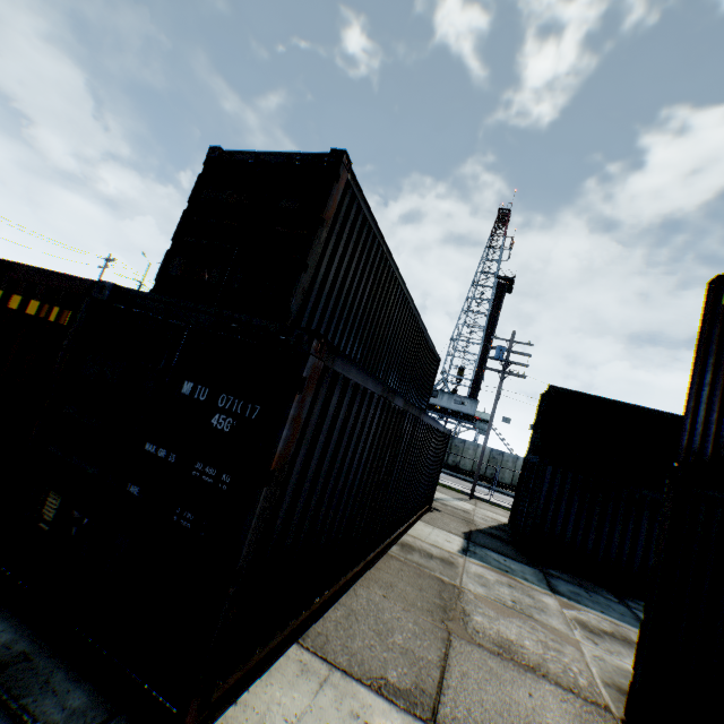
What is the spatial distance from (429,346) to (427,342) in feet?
1.93

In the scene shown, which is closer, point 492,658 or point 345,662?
point 345,662

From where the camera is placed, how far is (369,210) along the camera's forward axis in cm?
639

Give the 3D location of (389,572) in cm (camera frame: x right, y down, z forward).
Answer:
(50, 379, 650)

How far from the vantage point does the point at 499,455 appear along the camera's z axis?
1377 inches

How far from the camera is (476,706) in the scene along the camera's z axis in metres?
3.79

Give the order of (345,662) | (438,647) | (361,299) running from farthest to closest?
1. (361,299)
2. (438,647)
3. (345,662)

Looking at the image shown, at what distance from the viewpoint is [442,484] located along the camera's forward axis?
21906 mm

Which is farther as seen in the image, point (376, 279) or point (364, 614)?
point (376, 279)

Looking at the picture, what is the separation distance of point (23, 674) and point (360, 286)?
20.0 feet

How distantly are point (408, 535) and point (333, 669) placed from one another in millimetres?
5886

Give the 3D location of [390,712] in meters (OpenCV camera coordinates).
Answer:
(0.27, 3.24, 3.35)

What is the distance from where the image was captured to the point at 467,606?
613 cm

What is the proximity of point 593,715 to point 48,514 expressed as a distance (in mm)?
6289

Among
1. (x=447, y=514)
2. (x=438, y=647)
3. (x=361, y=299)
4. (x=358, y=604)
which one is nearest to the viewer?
(x=438, y=647)

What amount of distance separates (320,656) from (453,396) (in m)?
38.9

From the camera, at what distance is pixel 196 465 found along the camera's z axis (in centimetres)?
287

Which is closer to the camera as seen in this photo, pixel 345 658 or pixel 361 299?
pixel 345 658

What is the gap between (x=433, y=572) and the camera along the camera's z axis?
7.19 m

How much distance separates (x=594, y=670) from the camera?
17.5ft

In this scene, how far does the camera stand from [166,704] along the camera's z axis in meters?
2.50

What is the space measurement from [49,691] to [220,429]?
2.12 metres

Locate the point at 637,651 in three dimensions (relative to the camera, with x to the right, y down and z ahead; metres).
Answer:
(3.45, 3.62, 4.54)
